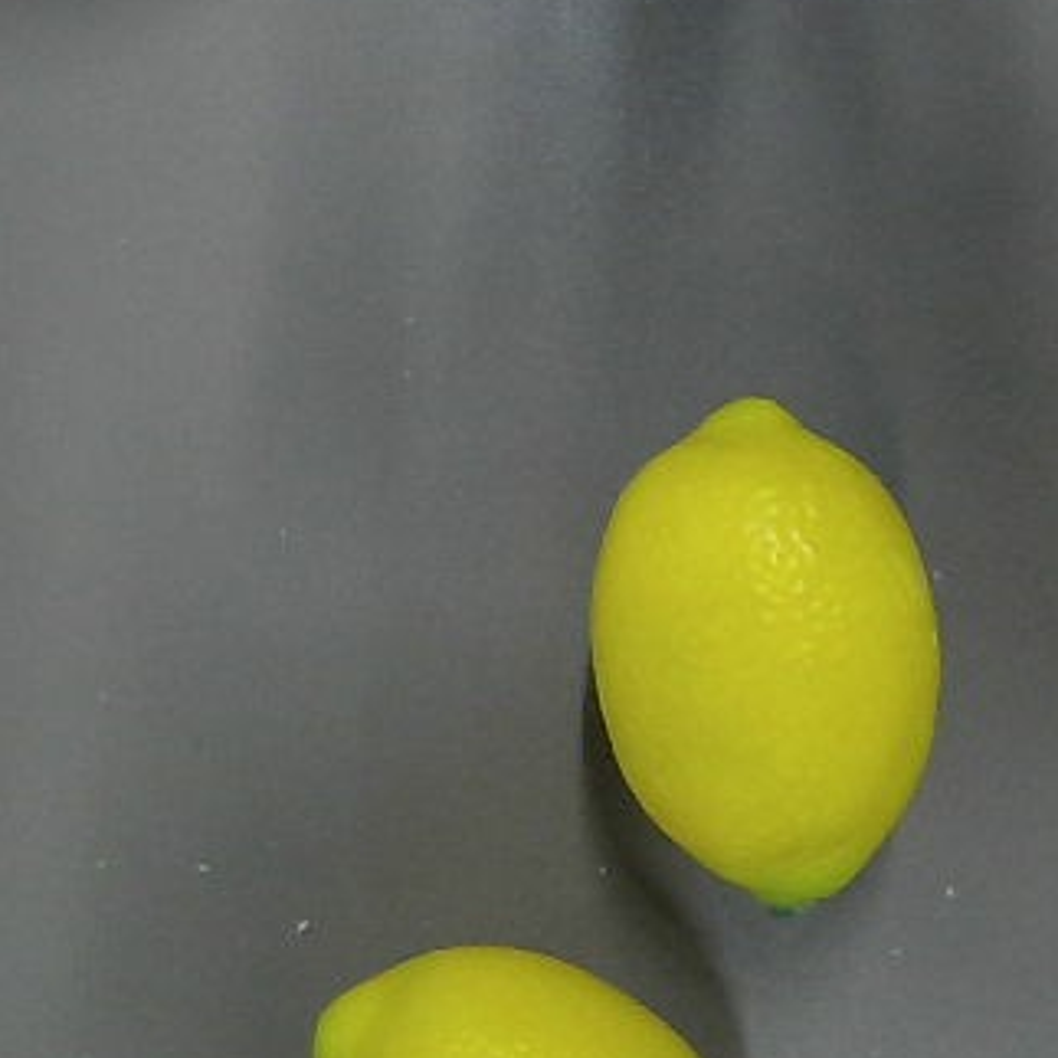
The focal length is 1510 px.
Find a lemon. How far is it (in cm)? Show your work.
Location: (764, 607)
Edges: (653, 815), (879, 482)
Apparent span = sqrt((879 - 653)**2 + (815 - 482)**2) = 402 px
Actual span ~ 7.4 cm
Depth = focal length * actual span / apparent span = 1510 * 7.4 / 402 = 27.8 cm
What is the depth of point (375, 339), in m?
0.340
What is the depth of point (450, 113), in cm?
34.6
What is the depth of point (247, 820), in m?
0.327
